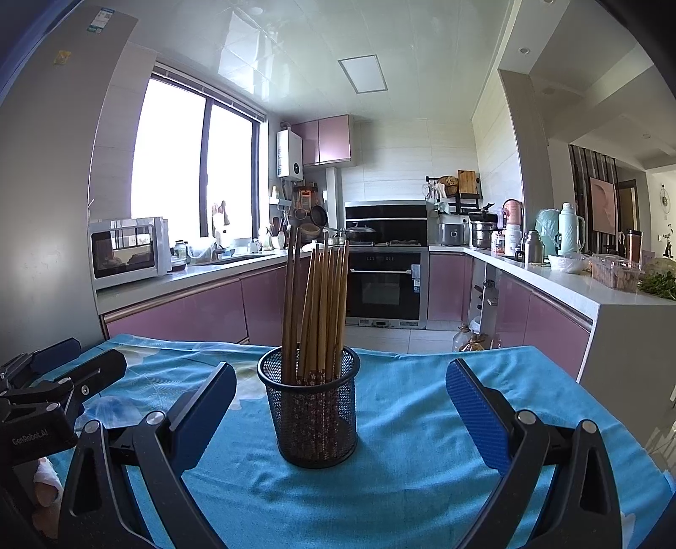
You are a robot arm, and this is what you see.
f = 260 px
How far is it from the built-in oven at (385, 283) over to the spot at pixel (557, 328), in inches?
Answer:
75.2 inches.
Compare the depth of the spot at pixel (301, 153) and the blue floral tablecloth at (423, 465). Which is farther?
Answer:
The spot at pixel (301, 153).
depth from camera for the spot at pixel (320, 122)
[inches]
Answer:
98.2 inches.
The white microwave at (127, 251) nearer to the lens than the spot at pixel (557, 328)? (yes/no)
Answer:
No.
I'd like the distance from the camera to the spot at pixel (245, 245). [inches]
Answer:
80.6 inches.
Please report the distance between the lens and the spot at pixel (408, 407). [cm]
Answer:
28.2 centimeters.
